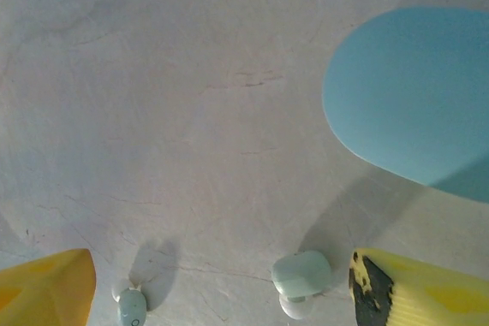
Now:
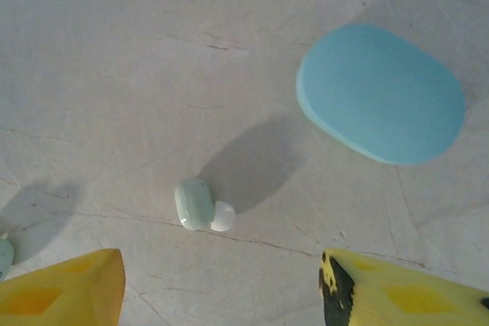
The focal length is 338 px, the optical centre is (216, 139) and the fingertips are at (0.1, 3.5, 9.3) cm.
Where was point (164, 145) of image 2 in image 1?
[231, 198]
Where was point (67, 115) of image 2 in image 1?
[152, 181]
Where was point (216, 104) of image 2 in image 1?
[267, 146]
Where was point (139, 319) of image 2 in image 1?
out of view
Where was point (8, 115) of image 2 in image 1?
[119, 188]
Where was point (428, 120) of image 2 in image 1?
out of view
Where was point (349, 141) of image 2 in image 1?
[411, 178]
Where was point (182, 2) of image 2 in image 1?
[210, 49]
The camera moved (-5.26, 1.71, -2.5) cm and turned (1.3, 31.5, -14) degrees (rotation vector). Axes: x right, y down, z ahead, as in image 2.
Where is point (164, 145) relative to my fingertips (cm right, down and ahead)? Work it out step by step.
Same point in image 1: (231, 198)
Lens distortion: small
With the camera's turn undone = (231, 198) rotated by (-1.3, -31.5, 14) degrees = (11, 192)
Shift in x = 11 − 164 = -153 px
Pixels from centre = 11 − 216 = -205 px
Depth = (focal length × move right − pixels from centre × move ahead) / shift = (338 × (-5.26) − (-205) × (-2.5)) / (-153) = (-1777.88 − 512.5) / (-153) = -2290.38 / (-153) = 15.0 cm
Right of the camera = (x − centre x) × depth / focal length = (164 − 216) × 15.0 / 338 = -2.3 cm
Down from the camera = (y − centre y) × depth / focal length = (145 − 139) × 15.0 / 338 = 0.3 cm
Offset = (right, down, depth) − fingertips = (-2.3, 0.3, 15.0) − (0.1, 3.5, 9.3) = (-2.4, -3.2, 5.7) cm
Between the fingers? no
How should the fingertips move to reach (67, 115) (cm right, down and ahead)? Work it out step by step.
Same point in image 1: (152, 181)
Lens distortion: small
With the camera's turn undone = (152, 181) rotated by (-1.3, -31.5, 14) degrees = (-103, 154)
Shift in x = -103 − 67 = -170 px
Pixels from centre = -103 − 216 = -319 px
Depth = (focal length × move right − pixels from centre × move ahead) / shift = (338 × (-5.26) − (-319) × (-2.5)) / (-170) = (-1777.88 − 797.5) / (-170) = -2575.38 / (-170) = 15.1 cm
Right of the camera = (x − centre x) × depth / focal length = (67 − 216) × 15.1 / 338 = -6.7 cm
Down from the camera = (y − centre y) × depth / focal length = (115 − 139) × 15.1 / 338 = -1.1 cm
Offset = (right, down, depth) − fingertips = (-6.7, -1.1, 15.1) − (0.1, 3.5, 9.3) = (-6.8, -4.6, 5.8) cm
Between the fingers? no
